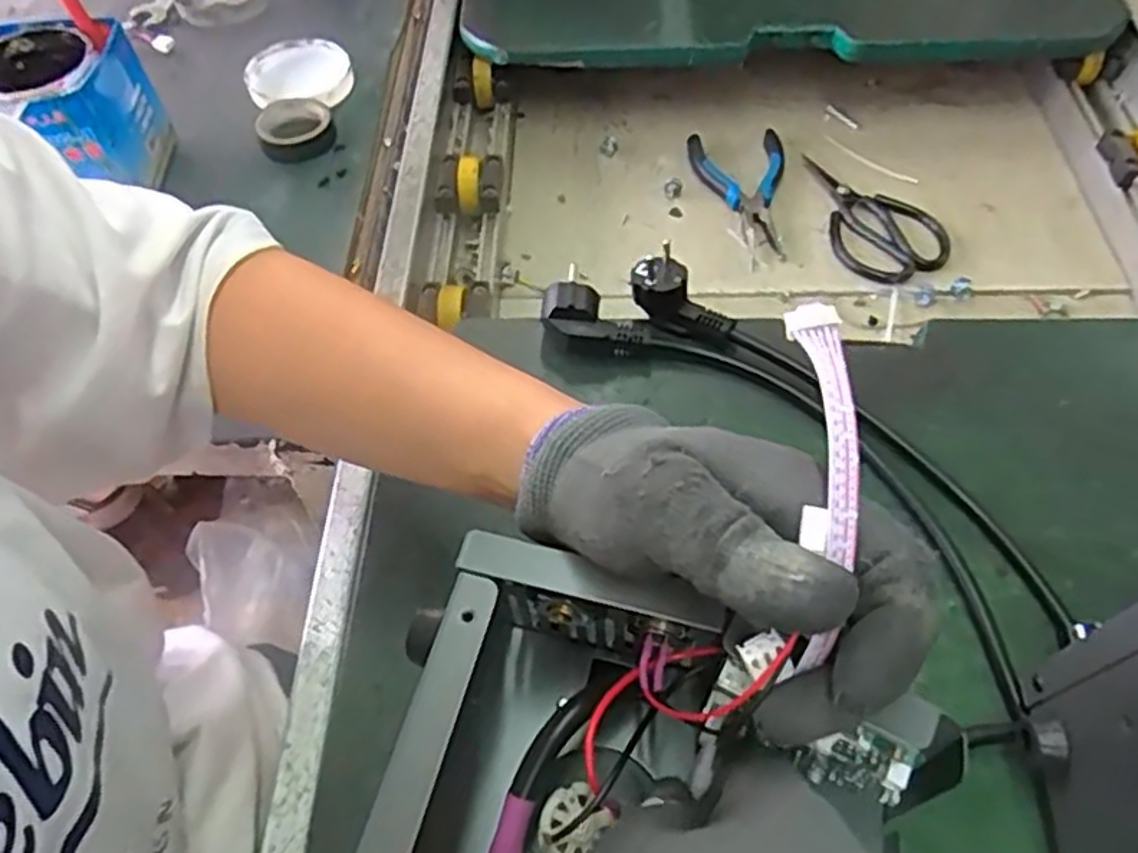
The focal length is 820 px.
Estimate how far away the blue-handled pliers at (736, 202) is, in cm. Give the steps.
Edge pixels: (774, 129), (775, 253)
Actual size across the line of sight ≈ 10.8 cm
Apparent size = sqrt((775 - 774)^2 + (253 - 129)^2) = 124 px
Depth = focal length * actual size / apparent size = 820 * 10.8 / 124 = 71.4 cm
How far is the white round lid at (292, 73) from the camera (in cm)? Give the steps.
Edge pixels: (243, 73), (354, 73)
Actual size across the line of sight ≈ 9.6 cm
Apparent size = 354 - 243 = 111 px
Depth = focal length * actual size / apparent size = 820 * 9.6 / 111 = 70.9 cm
